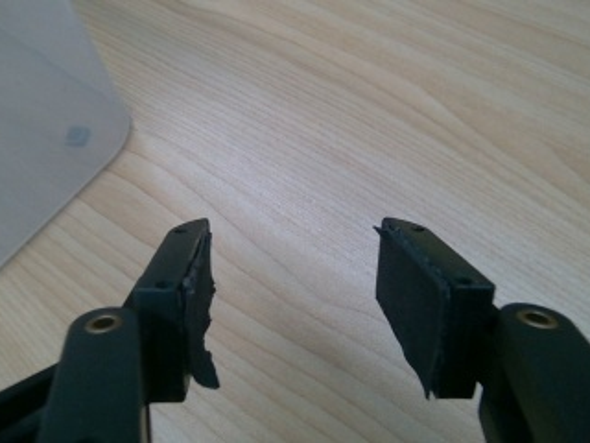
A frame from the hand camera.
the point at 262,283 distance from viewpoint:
156 millimeters
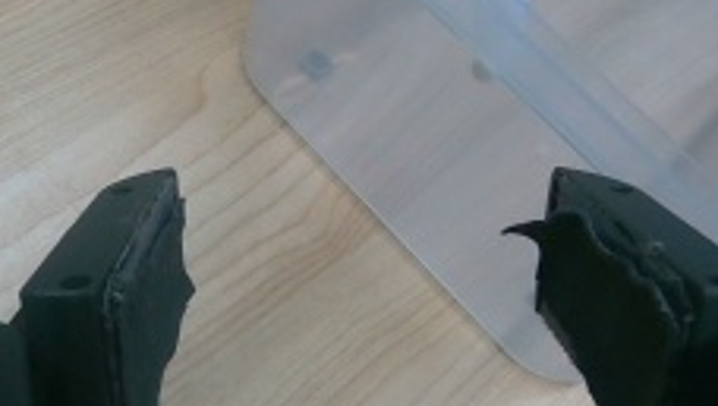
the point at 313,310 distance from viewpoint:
214 millimeters
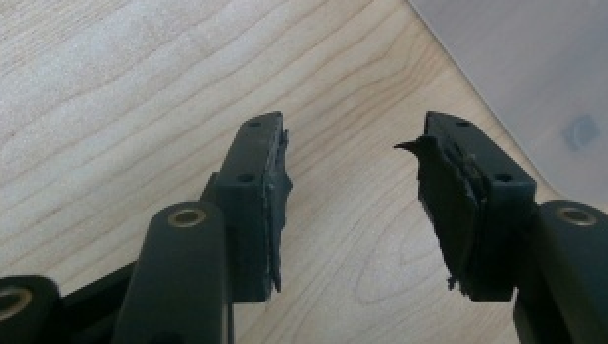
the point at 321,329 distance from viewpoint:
149 millimeters
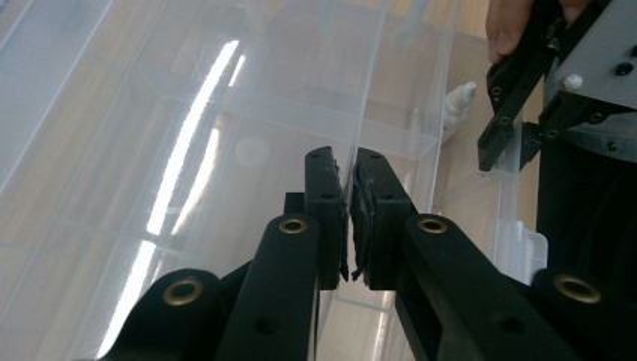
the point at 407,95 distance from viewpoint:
336 millimeters
